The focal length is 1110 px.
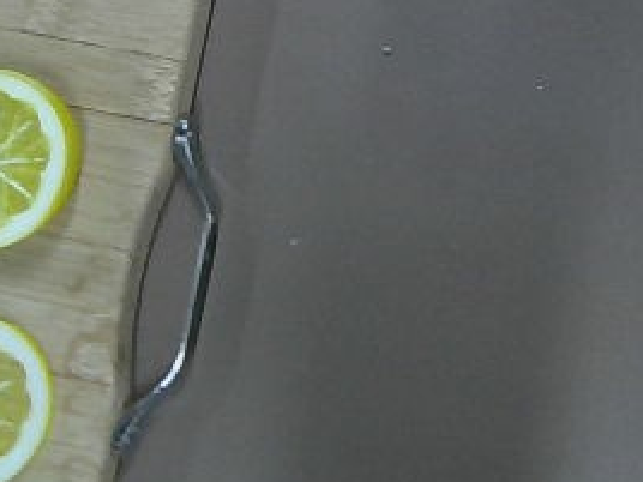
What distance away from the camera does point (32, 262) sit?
398mm

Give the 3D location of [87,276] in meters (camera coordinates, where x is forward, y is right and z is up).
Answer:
(0.394, -0.079, -0.011)

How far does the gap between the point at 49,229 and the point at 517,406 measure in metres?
0.171

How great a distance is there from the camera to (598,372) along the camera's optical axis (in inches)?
14.67

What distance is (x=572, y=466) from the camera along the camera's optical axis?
375 millimetres

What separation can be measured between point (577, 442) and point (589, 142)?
0.101 metres

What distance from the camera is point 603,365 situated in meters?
0.372

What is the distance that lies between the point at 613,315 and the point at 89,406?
7.02 inches

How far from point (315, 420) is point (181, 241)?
0.078 m

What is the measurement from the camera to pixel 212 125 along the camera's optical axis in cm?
40.2

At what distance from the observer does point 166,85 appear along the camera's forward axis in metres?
0.388

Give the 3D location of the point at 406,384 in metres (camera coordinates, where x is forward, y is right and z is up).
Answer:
(0.387, 0.030, -0.049)

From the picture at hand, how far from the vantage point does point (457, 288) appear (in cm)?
38.3

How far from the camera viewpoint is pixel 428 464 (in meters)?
0.386

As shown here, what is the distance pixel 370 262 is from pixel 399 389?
0.145 feet

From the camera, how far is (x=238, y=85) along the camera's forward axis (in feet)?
1.313

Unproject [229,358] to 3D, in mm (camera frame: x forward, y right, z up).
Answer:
(401, -31, -40)

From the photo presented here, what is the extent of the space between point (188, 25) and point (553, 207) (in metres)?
0.141
